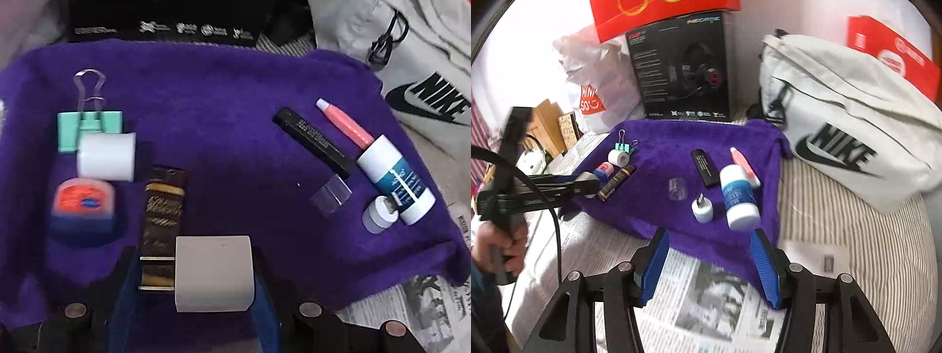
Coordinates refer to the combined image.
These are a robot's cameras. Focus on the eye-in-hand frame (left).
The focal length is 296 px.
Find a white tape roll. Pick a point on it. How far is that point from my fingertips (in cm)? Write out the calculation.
Where the fingertips would meet: at (191, 255), depth ≈ 13.1 cm
White tape roll: at (107, 157), depth ≈ 16.0 cm
Ahead = object depth - fingertip depth = 16.0 - 13.1 = 2.9 cm
Right of the fingertips ≈ -4.7 cm
Down from the fingertips ≈ -4.6 cm
Distance = sqrt(ahead^2 + right^2 + down^2) = sqrt(2.9^2 + (-4.7)^2 + (-4.6)^2) = 7.2 cm
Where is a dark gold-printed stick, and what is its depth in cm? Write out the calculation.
Location: (160, 220)
Edge pixels: (141, 227), (179, 231)
Span in pixels = sqrt((179 - 141)^2 + (231 - 227)^2) = 38 px
Physical span ≈ 2.1 cm
Depth = focal length * physical span / span in pixels = 296 * 2.1 / 38 = 16.4 cm
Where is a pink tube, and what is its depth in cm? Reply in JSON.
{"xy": [343, 123], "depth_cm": 24.8}
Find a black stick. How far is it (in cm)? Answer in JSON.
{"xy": [312, 138], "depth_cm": 22.2}
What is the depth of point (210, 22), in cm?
27.5
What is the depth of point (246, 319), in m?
0.146
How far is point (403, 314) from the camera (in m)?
0.165
